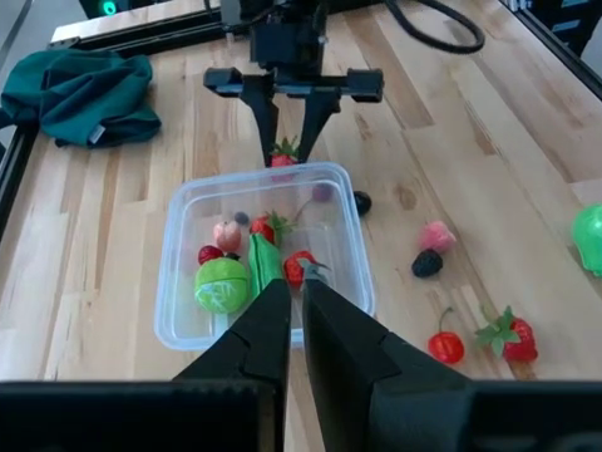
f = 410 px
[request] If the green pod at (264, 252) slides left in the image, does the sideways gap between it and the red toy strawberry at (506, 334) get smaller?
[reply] no
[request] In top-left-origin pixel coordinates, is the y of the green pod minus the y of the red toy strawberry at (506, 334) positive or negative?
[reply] negative
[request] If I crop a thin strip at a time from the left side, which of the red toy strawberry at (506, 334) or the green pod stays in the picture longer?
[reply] the red toy strawberry
